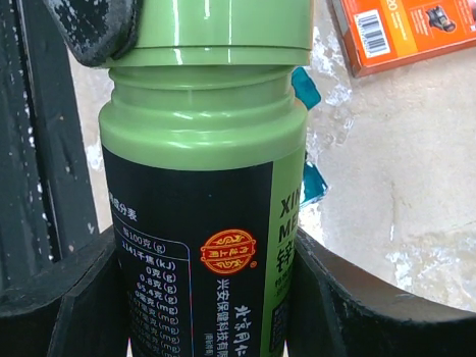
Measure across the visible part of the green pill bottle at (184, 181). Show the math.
True size ~ 4.4 cm
Opposite edges: (107, 177), (299, 189)
Size in pixels = sqrt((299 - 107)**2 + (189 - 177)**2) = 192 px
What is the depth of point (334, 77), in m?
0.32
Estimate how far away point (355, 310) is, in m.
0.07
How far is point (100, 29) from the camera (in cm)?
6.7
